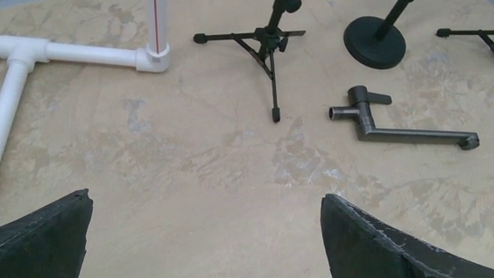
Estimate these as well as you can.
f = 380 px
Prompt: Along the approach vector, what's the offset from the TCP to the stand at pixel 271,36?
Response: ~390 mm

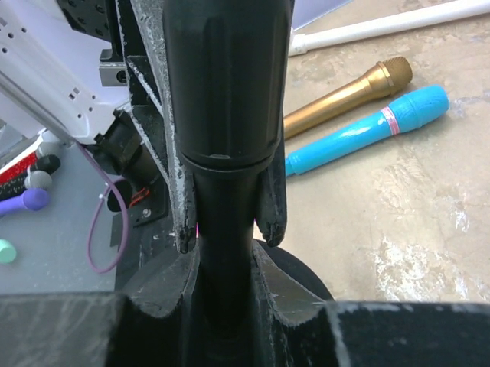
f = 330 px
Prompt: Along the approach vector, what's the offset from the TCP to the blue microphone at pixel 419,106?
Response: ~257 mm

